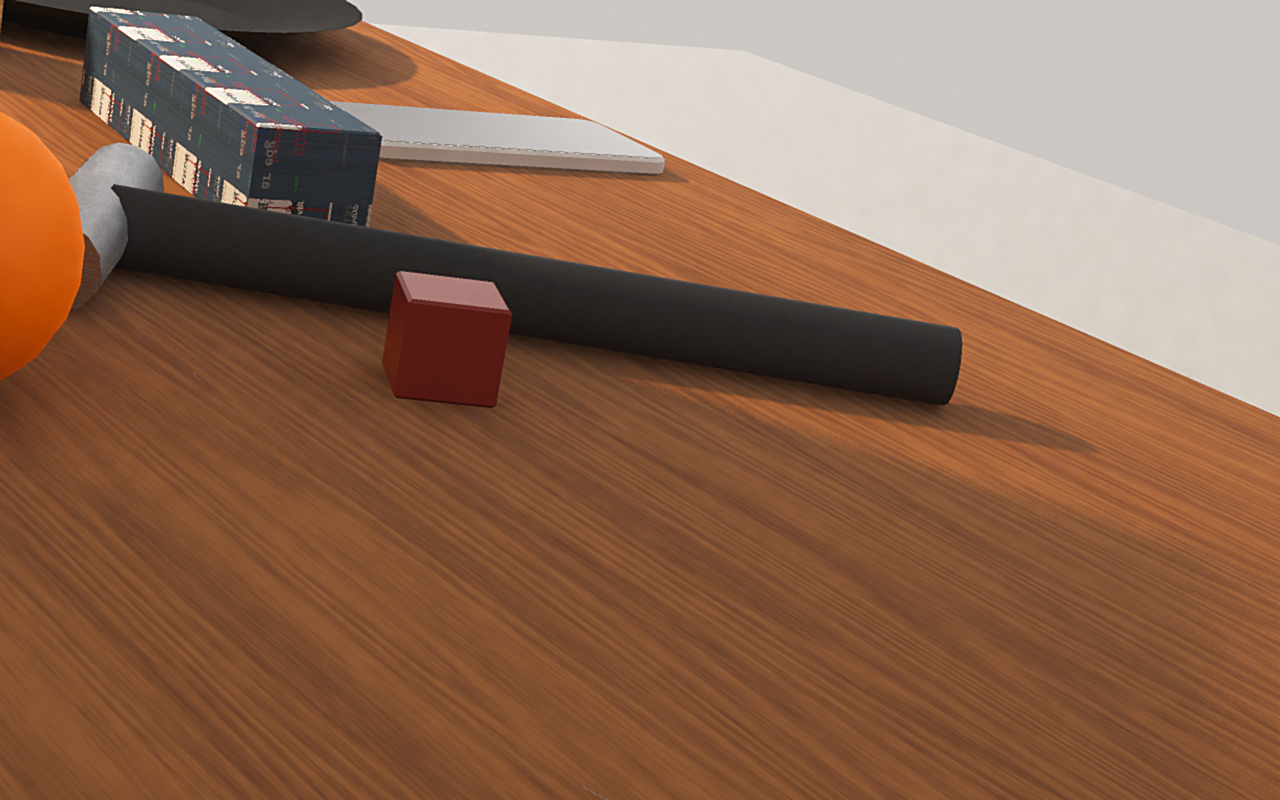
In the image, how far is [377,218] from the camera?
80.2cm

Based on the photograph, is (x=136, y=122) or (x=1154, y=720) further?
(x=136, y=122)

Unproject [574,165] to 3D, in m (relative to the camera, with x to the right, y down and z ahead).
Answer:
(-0.028, -0.099, 0.941)

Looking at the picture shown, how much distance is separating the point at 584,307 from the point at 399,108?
0.312 m

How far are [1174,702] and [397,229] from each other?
1.233ft

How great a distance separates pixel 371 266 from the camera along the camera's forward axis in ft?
2.204

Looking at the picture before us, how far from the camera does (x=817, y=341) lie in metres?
0.685

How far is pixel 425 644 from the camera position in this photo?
462mm

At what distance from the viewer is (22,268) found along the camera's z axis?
1.702 ft

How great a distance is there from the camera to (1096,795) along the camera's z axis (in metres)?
0.453

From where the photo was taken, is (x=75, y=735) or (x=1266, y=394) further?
(x=1266, y=394)

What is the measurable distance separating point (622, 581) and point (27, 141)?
0.178 metres

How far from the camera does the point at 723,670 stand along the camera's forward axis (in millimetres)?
478

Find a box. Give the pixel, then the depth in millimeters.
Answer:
(226, 118), 754 millimeters

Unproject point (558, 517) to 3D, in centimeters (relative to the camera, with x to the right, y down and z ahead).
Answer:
(-2.0, 2.9, 54.7)

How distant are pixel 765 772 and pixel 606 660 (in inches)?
2.03

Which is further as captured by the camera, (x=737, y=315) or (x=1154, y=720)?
(x=737, y=315)

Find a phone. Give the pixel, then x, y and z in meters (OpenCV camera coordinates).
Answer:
[503,140], at (-0.058, -0.109, 0.938)

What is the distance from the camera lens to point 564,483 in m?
0.571
